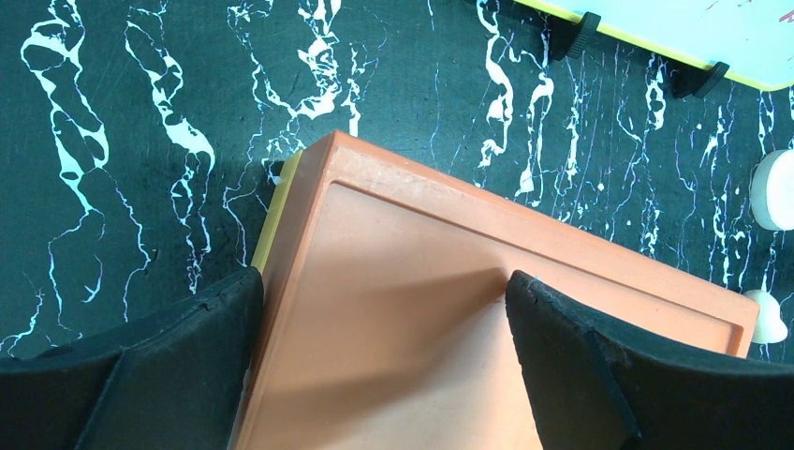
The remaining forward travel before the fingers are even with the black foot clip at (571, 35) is 22 centimetres.
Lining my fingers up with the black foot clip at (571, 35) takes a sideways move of 14 centimetres to the right.
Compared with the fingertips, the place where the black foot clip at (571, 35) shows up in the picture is higher.
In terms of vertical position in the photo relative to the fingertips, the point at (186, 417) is further down.
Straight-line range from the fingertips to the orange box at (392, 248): 2 centimetres.
